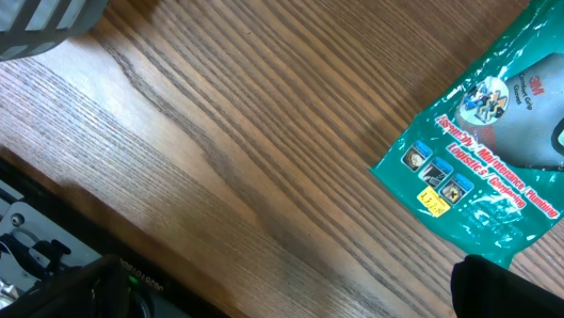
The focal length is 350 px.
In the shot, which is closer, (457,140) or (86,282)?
(86,282)

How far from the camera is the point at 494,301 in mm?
80

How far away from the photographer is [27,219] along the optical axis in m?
0.255

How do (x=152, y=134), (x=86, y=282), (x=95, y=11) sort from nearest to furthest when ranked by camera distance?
(x=86, y=282)
(x=95, y=11)
(x=152, y=134)

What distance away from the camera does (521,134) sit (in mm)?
224

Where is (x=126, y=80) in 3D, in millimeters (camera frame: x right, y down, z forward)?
(-111, -56, 249)

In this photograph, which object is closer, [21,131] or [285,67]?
[285,67]

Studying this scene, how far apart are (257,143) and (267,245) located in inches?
3.32

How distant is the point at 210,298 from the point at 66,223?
127mm

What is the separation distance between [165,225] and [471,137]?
0.774ft

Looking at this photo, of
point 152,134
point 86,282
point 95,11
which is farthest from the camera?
point 152,134

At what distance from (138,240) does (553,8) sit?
33.7cm

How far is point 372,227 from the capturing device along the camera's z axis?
268mm

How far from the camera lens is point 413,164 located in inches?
9.24

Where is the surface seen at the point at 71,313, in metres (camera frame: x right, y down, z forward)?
(-0.045, 0.033, 0.076)

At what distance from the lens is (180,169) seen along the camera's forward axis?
26.5cm

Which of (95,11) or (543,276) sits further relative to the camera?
(543,276)

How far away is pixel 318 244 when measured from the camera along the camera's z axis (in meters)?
0.275

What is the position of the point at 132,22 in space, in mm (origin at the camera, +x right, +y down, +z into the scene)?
(-102, -93, 237)

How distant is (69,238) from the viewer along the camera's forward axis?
10.13 inches

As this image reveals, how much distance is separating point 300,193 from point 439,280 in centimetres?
13.5

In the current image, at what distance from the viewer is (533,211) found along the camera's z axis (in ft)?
0.780

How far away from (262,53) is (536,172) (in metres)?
0.205
